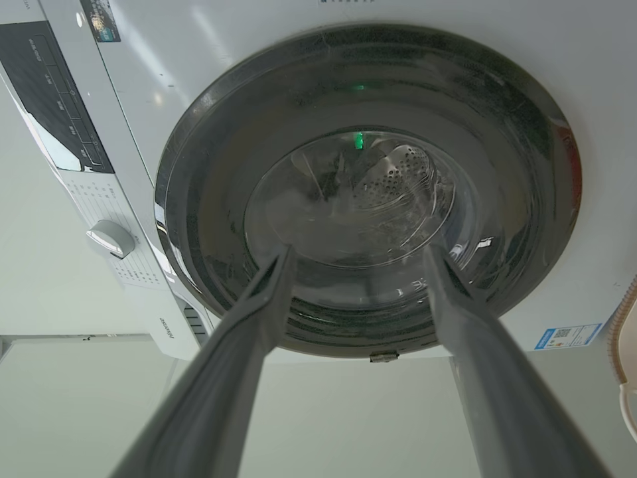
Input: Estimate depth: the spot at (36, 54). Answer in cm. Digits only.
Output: 34.1
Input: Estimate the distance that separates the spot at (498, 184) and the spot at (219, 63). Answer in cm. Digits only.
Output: 31.3
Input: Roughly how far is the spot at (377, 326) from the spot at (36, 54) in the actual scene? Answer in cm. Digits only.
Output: 53.2
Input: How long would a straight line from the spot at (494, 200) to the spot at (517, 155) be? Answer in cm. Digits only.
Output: 6.2
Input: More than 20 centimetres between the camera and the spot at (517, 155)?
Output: Yes.
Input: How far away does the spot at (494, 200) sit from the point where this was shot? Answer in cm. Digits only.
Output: 36.1
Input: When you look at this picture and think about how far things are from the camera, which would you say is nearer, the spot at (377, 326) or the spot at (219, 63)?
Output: spot at (219, 63)
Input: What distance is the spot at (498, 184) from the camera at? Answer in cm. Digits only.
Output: 34.5
